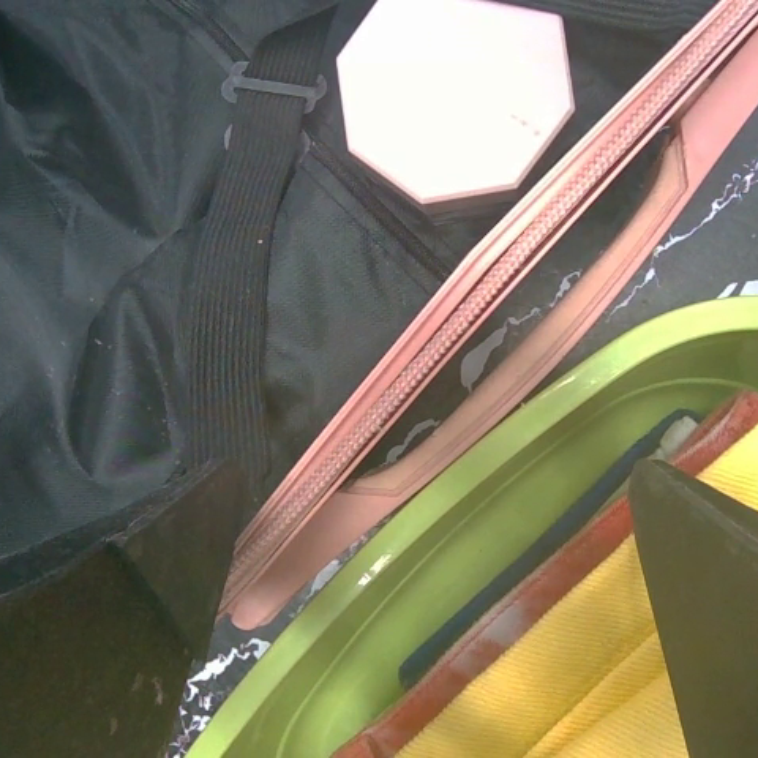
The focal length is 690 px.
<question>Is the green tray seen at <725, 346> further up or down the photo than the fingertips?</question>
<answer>In the photo, the green tray seen at <725, 346> appears further up.</answer>
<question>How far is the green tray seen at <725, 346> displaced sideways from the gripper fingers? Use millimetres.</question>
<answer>That's 79mm to the right.</answer>
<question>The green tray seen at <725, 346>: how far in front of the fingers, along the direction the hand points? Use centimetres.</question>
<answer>That'd be 4.5cm.</answer>
